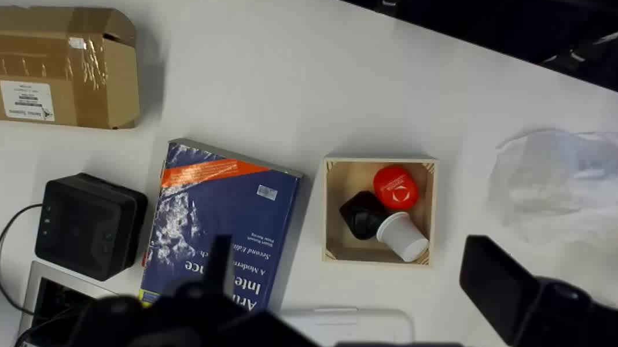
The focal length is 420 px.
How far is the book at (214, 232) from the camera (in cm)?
57.5
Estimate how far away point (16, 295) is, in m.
0.701
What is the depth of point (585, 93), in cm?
50.0
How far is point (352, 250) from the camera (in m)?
0.564
